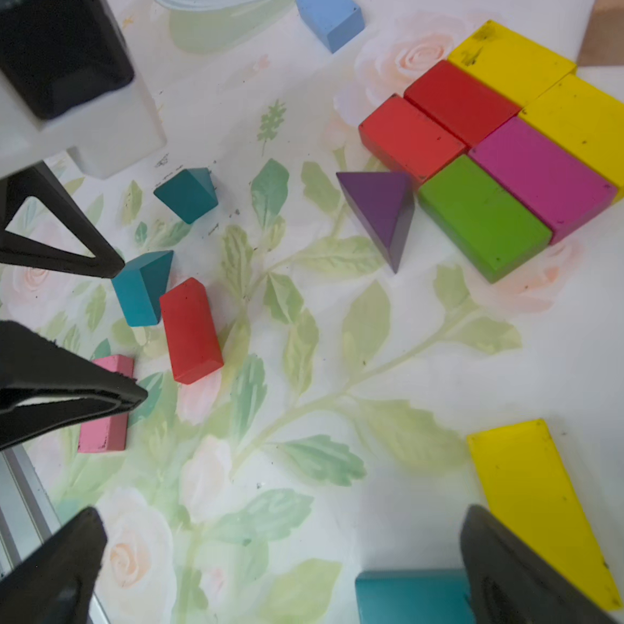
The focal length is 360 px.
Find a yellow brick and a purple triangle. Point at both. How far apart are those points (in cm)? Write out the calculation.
Yellow brick: at (539, 503), depth: about 13.7 cm
Purple triangle: at (381, 212), depth: about 18.5 cm
Offset in the image plane: about 12.5 cm
Depth offset = 18.5 - 13.7 = 4.8 cm
Total distance = sqrt(offset in the image plane^2 + depth offset^2) = sqrt(12.5^2 + 4.8^2) = 13.4 cm
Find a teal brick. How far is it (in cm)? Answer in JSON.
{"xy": [410, 593], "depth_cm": 14.4}
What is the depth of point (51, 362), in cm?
13.5
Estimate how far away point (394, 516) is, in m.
0.17
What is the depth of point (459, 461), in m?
0.16
